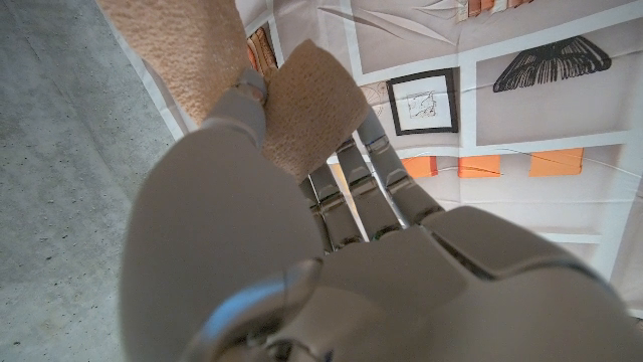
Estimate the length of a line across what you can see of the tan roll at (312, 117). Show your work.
Physical size ≈ 5.0 cm
Edges: (270, 78), (340, 144)
Apparent size = √((340 − 270)² + (144 − 78)²) = 96 px
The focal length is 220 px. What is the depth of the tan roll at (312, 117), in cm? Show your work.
Distance = focal length × physical size ÷ apparent size = 220 × 5.0 ÷ 96 = 11.5 cm
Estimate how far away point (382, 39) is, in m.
0.375
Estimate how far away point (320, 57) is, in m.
0.117
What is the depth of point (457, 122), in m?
0.377
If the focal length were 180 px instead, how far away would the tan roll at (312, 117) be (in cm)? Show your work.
Distance = focal length × physical size ÷ apparent size = 180 × 5.0 ÷ 96 = 9.4 cm
